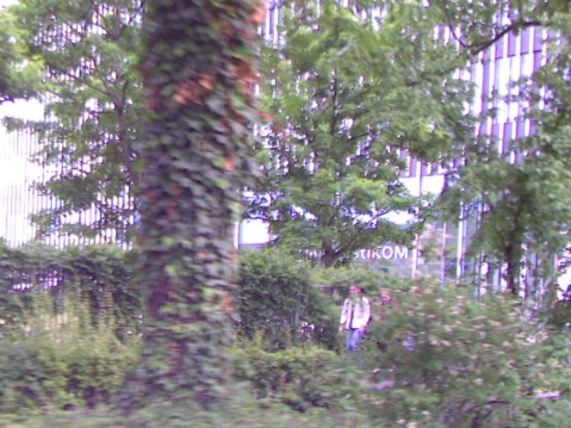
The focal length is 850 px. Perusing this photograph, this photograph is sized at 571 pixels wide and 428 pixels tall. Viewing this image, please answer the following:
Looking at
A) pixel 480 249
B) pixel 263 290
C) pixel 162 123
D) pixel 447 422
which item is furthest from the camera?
pixel 263 290

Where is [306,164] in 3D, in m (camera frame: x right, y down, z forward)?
(0.48, -1.29, 24.93)

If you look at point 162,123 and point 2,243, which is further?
point 2,243

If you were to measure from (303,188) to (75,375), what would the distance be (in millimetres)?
14578

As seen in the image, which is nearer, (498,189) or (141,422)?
(141,422)

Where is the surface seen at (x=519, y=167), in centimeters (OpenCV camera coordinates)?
(175, -32, 743)

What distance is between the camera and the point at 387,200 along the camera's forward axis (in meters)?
23.2

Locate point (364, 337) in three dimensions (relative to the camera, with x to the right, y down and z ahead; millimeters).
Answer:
(559, 872, 6553)

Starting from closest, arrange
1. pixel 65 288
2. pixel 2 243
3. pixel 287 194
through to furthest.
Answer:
pixel 65 288 < pixel 2 243 < pixel 287 194

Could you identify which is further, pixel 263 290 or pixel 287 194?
pixel 287 194

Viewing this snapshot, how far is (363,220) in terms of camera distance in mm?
23907

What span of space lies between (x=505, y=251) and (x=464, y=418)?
241 cm

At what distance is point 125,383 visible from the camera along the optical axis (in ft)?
16.6

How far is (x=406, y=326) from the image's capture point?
20.3 feet

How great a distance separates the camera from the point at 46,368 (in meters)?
7.84

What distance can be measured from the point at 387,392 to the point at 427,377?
0.53m

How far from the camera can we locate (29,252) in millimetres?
12437

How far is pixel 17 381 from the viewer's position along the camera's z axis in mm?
7414

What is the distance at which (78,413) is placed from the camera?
15.1ft

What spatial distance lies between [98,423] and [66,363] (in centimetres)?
392

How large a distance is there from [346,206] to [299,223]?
5.92 ft

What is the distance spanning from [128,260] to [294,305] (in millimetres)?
12512

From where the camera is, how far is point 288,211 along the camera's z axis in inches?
1003
